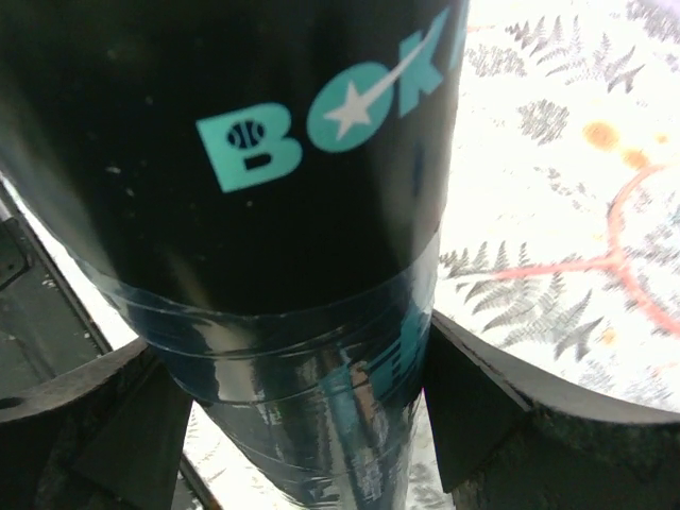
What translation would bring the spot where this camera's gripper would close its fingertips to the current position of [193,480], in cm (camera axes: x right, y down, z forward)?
(-11.9, 18.1, 24.7)

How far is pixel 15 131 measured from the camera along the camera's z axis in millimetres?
45

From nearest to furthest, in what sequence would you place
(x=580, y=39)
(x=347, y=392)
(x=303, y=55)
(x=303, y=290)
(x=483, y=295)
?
(x=303, y=55) < (x=303, y=290) < (x=347, y=392) < (x=483, y=295) < (x=580, y=39)

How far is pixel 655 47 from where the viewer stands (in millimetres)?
534

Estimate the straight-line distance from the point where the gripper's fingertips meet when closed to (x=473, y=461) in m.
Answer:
0.068

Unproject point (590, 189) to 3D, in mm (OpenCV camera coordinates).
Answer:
(251, -66, 478)

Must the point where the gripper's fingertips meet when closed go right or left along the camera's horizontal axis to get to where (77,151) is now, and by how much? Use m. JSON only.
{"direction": "left", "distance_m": 0.017}

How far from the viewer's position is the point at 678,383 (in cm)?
41.3

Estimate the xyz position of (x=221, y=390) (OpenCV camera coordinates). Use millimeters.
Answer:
(-22, 25, 84)

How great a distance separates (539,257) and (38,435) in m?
0.460

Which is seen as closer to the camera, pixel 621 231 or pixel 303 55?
pixel 303 55

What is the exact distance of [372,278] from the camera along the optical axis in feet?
0.227

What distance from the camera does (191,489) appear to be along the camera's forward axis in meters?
0.393

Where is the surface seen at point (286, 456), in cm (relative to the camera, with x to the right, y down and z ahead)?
(-1.3, 4.7, 10.7)

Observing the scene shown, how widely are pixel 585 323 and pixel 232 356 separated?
435mm

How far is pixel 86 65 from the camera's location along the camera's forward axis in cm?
4.0

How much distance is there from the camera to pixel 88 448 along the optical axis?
0.235ft

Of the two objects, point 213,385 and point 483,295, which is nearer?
point 213,385

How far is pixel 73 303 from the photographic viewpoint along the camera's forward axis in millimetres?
455

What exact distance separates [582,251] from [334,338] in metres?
0.448

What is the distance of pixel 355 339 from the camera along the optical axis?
7.7 centimetres

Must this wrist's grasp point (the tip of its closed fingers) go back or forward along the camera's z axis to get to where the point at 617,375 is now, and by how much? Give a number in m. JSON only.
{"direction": "forward", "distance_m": 0.267}

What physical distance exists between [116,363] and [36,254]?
475 millimetres

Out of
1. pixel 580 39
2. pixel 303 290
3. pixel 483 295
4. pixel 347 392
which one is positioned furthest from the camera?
pixel 580 39

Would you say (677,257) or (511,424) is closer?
(511,424)

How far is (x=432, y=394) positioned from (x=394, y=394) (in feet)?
0.102

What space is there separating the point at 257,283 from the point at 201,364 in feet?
0.084
